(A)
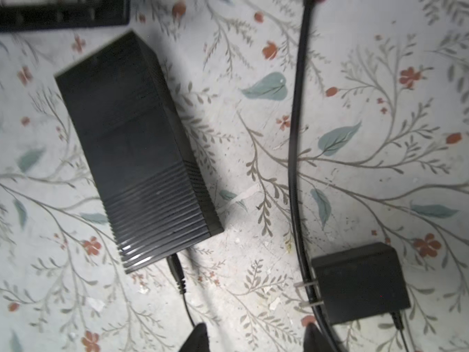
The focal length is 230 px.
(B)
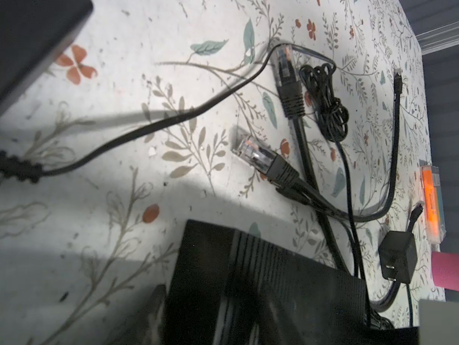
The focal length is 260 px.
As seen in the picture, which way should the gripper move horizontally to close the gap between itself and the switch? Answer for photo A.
Left.
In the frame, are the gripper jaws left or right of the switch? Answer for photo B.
Left.
